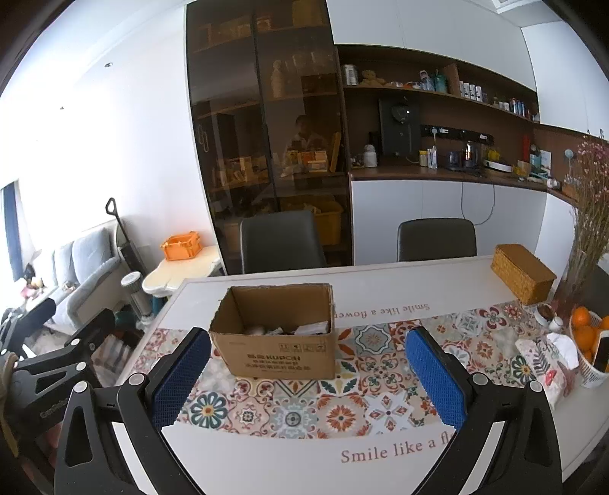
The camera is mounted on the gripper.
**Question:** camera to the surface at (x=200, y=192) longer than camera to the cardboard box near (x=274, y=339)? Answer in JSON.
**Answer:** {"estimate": true}

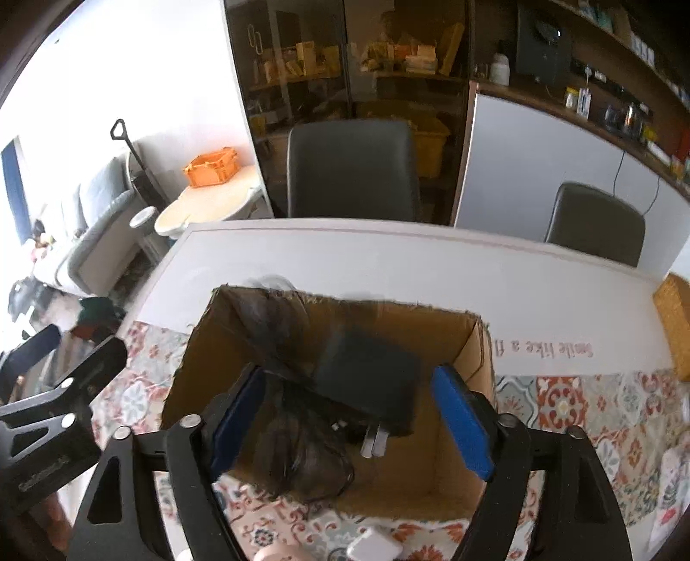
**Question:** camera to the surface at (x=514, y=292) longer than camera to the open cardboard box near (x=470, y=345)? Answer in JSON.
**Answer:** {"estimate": true}

